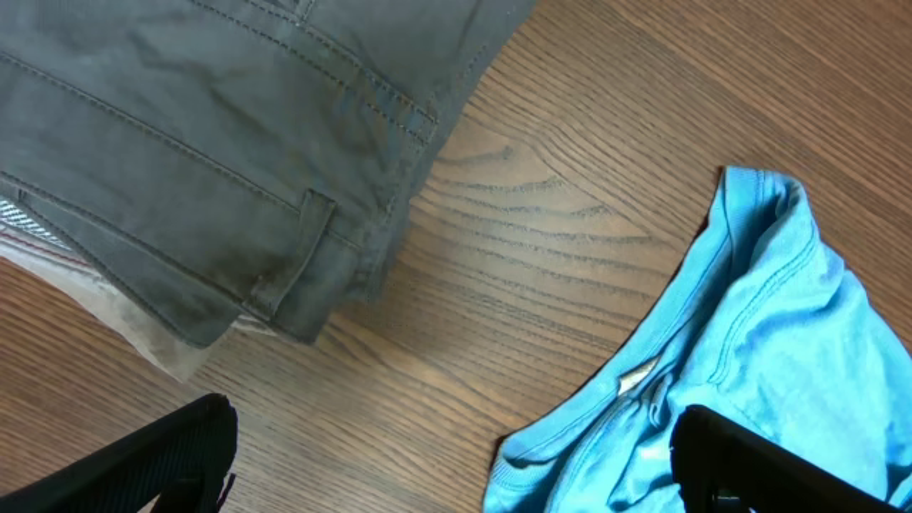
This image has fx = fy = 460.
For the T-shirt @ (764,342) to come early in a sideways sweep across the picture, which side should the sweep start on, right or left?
Right.

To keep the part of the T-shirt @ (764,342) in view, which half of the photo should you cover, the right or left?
Left.

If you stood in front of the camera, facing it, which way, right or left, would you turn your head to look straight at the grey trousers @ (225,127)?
Right.

